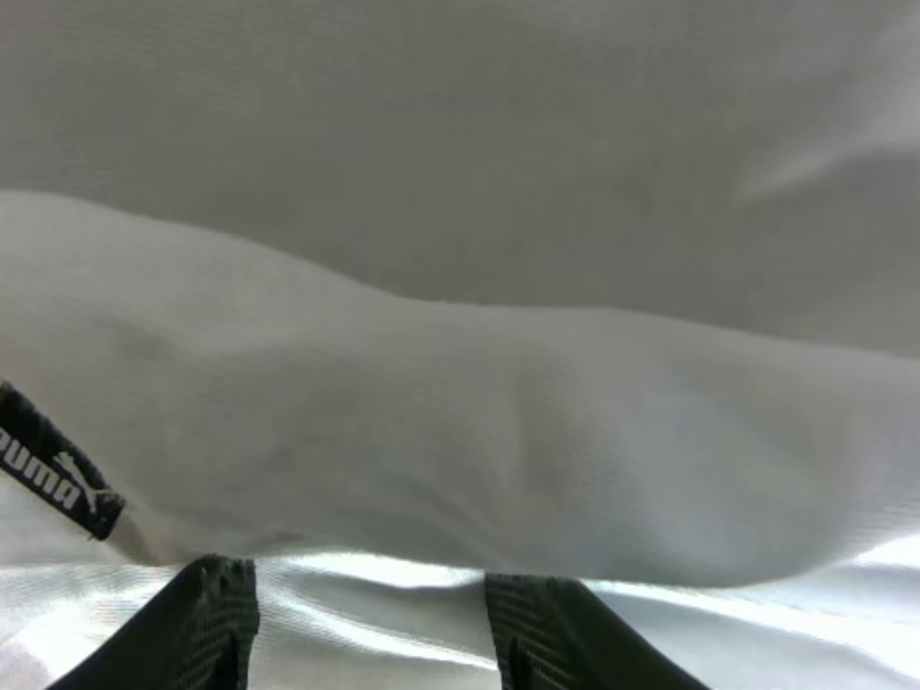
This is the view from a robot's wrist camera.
Query: How should the gripper move sideways to get away from the fabric seen at (562, 326): to the left or to the right?
Result: left
Query: With respect to the fabric seen at (562, 326), is the small black label on the right or the left as seen in the photo?
Result: left
Query: Considering only vertical motion in the image, which direction moves the gripper away from the small black label?
Result: down
